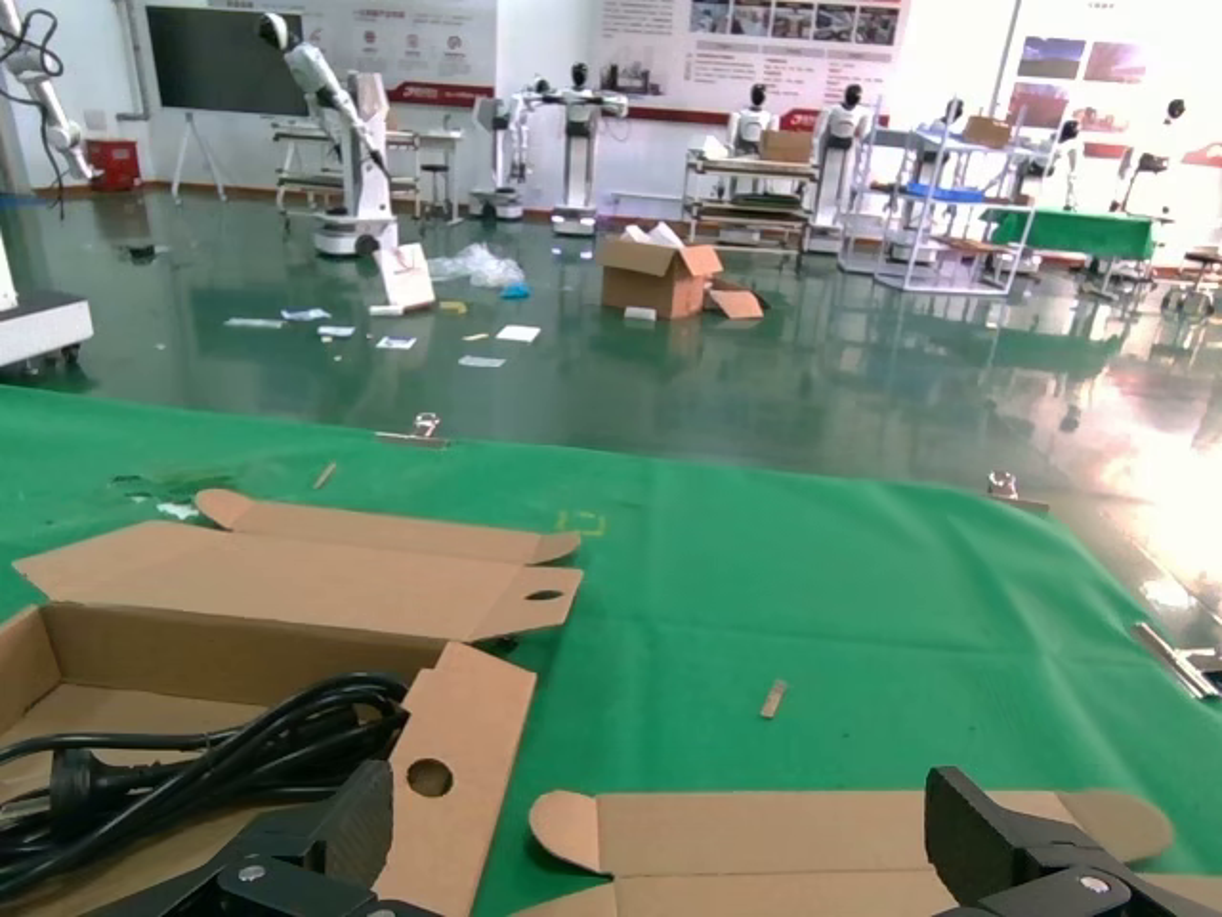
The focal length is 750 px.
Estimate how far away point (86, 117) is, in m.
5.31
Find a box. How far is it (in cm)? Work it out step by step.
Position in the image: (659, 277)
Opposite edges: (604, 275), (705, 284)
Apparent size = √((705 - 604)² + (284 - 275)²) = 101 px
Real size ≈ 56.1 cm
Distance = focal length × real size / apparent size = 750 × 56.1 / 101 = 416.6 cm
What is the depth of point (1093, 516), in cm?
232.9
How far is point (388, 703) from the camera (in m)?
0.36
